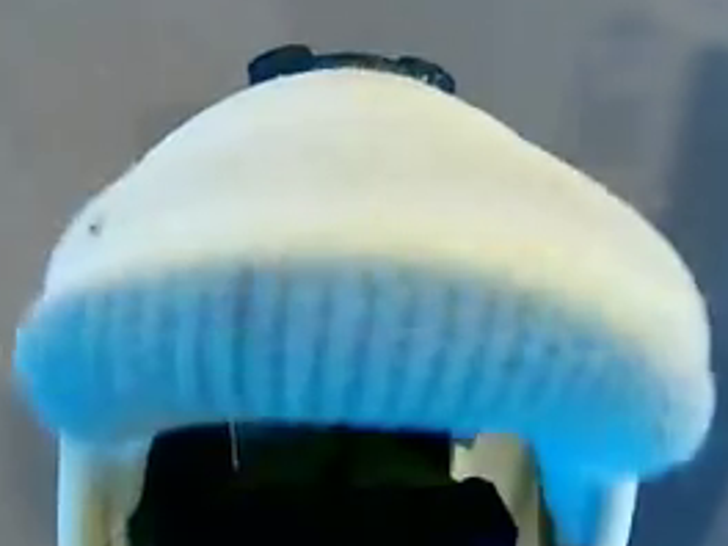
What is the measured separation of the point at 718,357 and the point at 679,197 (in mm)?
53

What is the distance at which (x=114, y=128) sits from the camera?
0.429 ft

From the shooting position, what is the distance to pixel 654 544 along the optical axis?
16.1 centimetres

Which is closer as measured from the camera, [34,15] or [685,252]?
[34,15]

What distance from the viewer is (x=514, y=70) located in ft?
0.471

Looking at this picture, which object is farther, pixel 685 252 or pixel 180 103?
pixel 685 252

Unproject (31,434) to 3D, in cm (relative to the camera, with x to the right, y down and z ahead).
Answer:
(-8.7, 4.5, 13.3)

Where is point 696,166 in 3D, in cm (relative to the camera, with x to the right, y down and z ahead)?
(10.1, -3.0, 15.3)

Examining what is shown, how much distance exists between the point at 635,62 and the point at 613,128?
0.023m

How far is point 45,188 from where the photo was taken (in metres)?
0.129

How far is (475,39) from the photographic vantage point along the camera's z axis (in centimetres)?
14.2

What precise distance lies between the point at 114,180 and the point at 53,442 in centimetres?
7.2

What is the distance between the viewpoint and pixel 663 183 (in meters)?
0.152

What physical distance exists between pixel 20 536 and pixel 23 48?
137mm

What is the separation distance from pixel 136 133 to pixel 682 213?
153mm

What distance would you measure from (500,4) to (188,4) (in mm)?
83

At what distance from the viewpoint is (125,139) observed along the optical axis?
0.431 ft

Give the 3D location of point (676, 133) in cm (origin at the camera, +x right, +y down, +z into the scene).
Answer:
(9.4, -3.9, 15.2)

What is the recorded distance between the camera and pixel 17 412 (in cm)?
13.2

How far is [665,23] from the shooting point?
0.149 m
